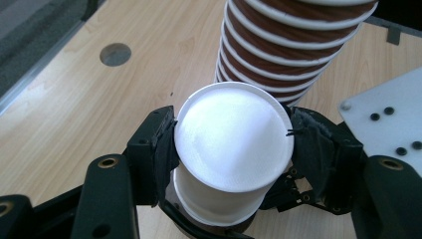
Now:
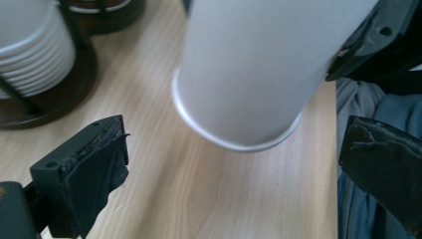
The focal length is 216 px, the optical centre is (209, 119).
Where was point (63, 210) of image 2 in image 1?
on the gripper
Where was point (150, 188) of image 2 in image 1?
out of view
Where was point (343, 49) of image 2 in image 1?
moved
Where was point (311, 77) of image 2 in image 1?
moved
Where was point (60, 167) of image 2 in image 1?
on the gripper
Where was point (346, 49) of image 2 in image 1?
moved
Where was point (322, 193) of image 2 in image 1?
out of view
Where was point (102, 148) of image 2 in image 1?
on the gripper
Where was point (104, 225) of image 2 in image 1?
out of view
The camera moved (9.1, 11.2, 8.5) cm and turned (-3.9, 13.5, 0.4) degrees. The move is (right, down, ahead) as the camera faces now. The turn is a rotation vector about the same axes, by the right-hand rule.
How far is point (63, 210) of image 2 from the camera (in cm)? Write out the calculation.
Same point in image 1: it moves with the camera, so can't triangulate
Estimated depth ≈ 6.0 cm
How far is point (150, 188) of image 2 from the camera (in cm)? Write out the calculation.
Same point in image 1: out of view, so can't triangulate
Estimated depth ≈ 16.2 cm
